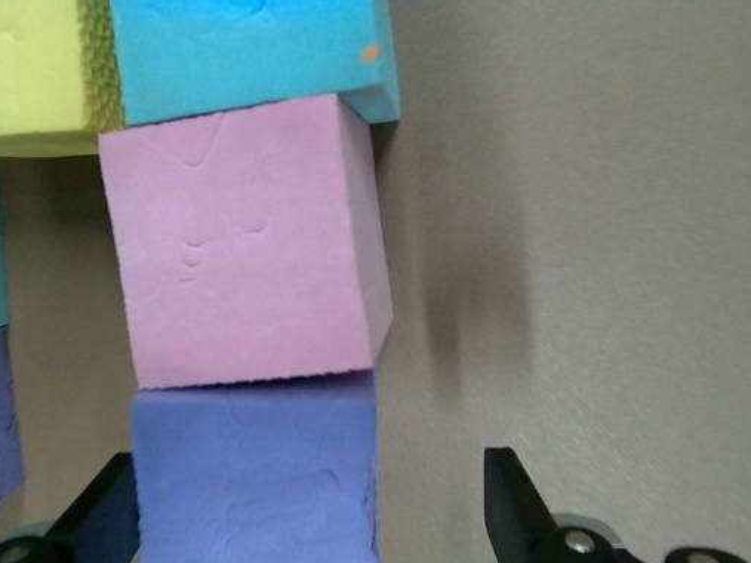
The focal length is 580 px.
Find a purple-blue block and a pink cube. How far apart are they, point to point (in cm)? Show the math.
Purple-blue block: pixel (256, 471), depth ≈ 13.2 cm
Pink cube: pixel (248, 217), depth ≈ 13.0 cm
Gap in the image plane ≈ 5.9 cm
Depth gap = 13.2 − 13.0 = 0.2 cm
Distance = √(gap in the image plane² + depth gap²) = √(5.9² + 0.2²) = 5.9 cm
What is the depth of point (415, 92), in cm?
18.2
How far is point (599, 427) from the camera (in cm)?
18.5
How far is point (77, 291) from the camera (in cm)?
20.4
